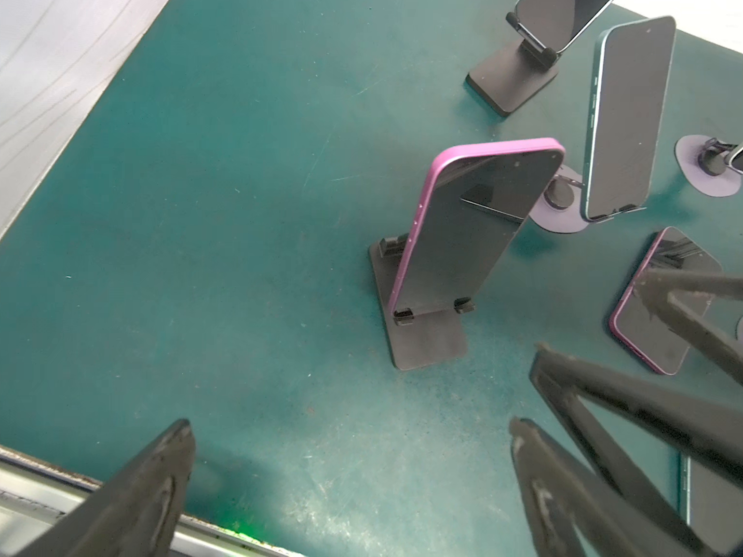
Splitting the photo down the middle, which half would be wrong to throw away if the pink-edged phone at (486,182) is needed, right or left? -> Right
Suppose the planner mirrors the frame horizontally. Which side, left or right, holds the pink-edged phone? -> Left
